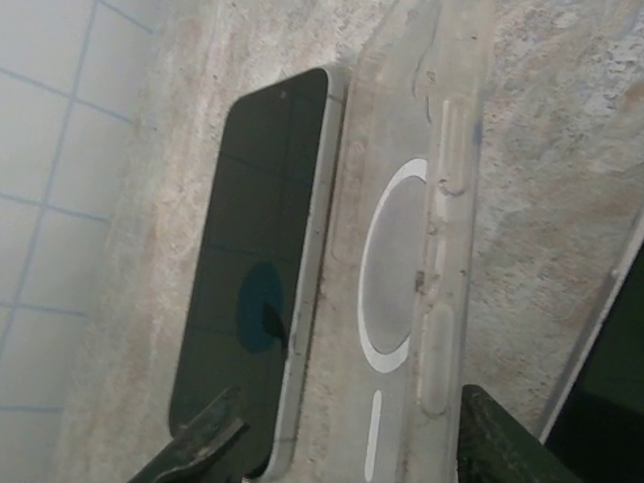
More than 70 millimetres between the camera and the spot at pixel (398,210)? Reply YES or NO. YES
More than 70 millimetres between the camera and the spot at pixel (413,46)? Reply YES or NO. YES
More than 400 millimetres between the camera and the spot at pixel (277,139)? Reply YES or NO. NO
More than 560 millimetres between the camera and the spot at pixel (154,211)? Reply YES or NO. NO
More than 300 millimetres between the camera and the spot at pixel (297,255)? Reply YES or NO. NO
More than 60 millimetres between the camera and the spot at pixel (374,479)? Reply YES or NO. YES
